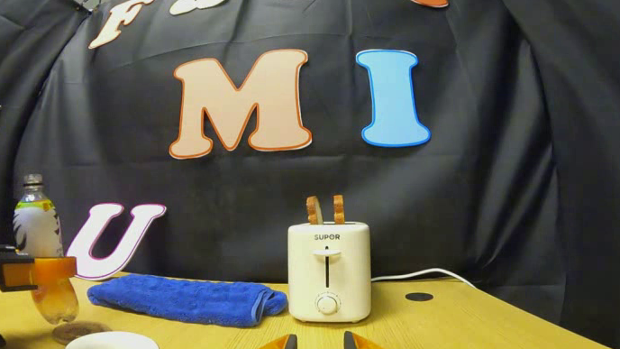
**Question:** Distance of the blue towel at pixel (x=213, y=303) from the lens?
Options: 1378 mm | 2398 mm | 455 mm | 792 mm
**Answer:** 455 mm

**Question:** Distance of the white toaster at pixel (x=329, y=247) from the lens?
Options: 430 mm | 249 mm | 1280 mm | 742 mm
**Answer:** 430 mm

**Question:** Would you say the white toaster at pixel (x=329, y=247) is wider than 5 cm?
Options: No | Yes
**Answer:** Yes

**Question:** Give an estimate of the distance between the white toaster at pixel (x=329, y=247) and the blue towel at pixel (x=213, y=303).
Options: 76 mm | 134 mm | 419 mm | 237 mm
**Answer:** 237 mm

